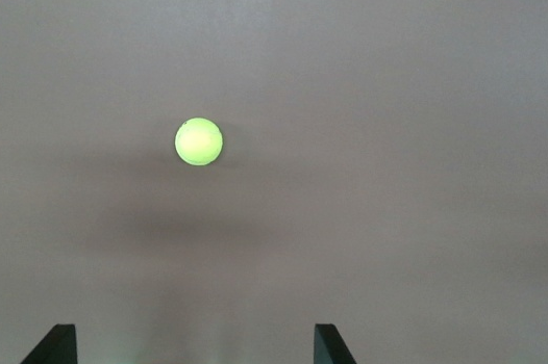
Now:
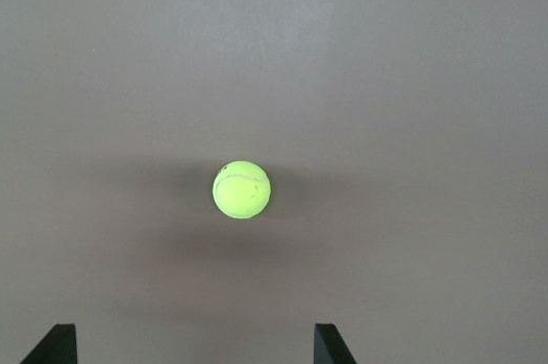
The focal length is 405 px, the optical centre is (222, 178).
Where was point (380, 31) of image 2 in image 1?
[311, 14]
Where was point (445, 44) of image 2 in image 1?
[361, 26]
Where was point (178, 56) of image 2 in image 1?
[146, 28]
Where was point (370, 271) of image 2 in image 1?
[302, 211]
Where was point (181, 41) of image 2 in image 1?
[149, 15]
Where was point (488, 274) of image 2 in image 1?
[393, 212]
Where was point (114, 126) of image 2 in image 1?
[89, 87]
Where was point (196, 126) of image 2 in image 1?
[161, 88]
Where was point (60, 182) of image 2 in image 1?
[41, 136]
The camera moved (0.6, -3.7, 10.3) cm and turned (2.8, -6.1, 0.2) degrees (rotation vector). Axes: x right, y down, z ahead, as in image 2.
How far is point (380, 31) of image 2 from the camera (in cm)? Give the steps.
Match in image 1: (311, 14)
Lens distortion: small
Without the rotation = (311, 14) rotated by (-2.8, 6.1, -0.2) degrees = (355, 32)
Disparity in x = 355 − 380 = -25 px
Pixels from centre = 355 − 222 = 133 px
Depth = (focal length × move right − pixels from centre × move ahead) / disparity = (405 × 0.6 − 133 × 10.3) / (-25) = (243 − 1369.9) / (-25) = -1126.9 / (-25) = 45.1 cm
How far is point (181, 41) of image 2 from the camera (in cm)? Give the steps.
Match in image 1: (149, 15)
Lens distortion: small
Without the rotation = (149, 15) rotated by (-2.8, 6.1, -0.2) degrees = (193, 40)
Disparity in x = 193 − 181 = 12 px
Pixels from centre = 193 − 222 = -29 px
Depth = (focal length × move right − pixels from centre × move ahead) / disparity = (405 × 0.6 − (-29) × 10.3) / 12 = (243 − (-298.7)) / 12 = 541.7 / 12 = 45.1 cm
